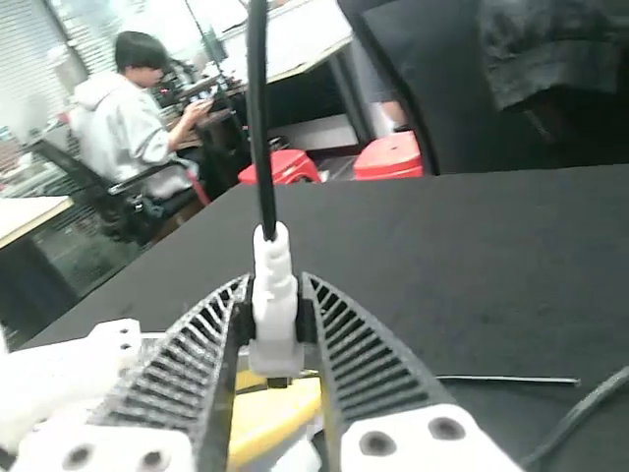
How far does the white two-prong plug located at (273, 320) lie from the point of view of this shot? 119 mm
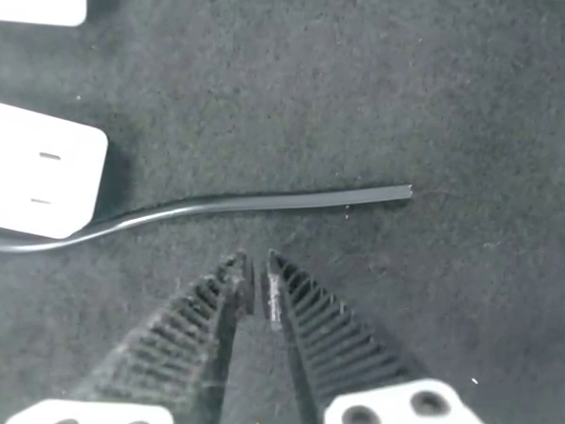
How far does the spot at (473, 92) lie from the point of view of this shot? 142 mm
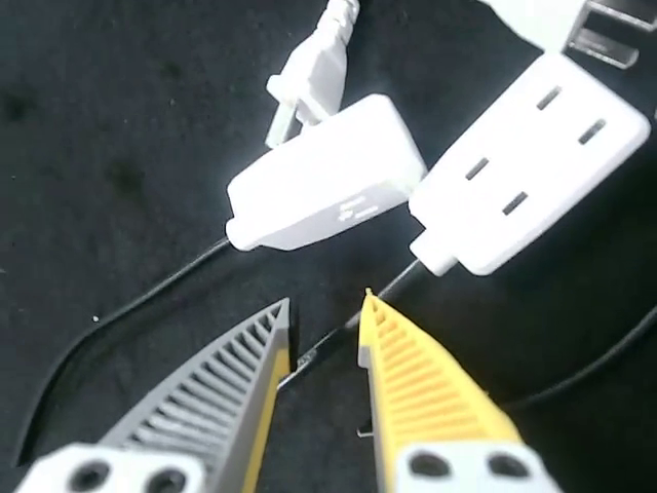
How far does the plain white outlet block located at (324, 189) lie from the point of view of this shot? 117 mm
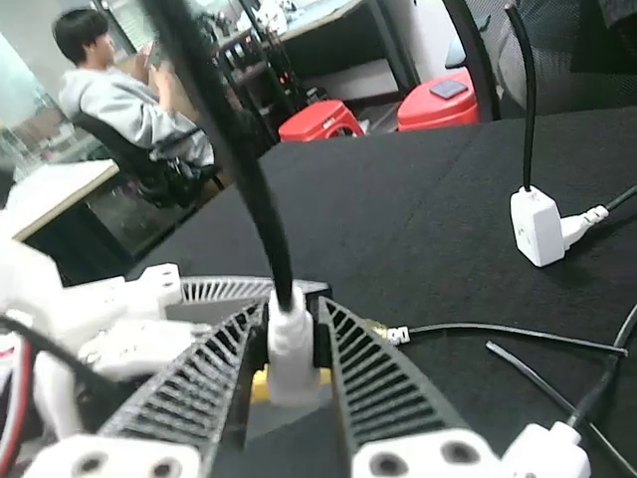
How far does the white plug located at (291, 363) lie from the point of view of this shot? 116 mm
